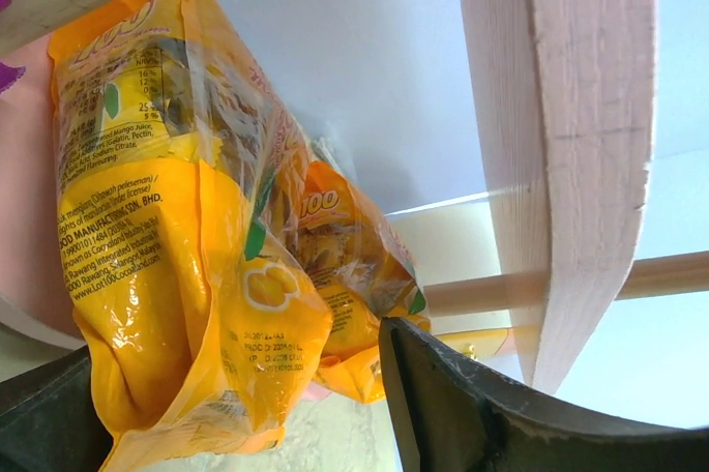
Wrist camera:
**If I widen the canvas only on the side where the packet at <354, 256> lies relative to the gripper, do I extend the right or left edge?**
right

**From the camera's view, if the gripper moved a little leftward, would the space between it and the packet at <354, 256> get smaller or larger?**
larger

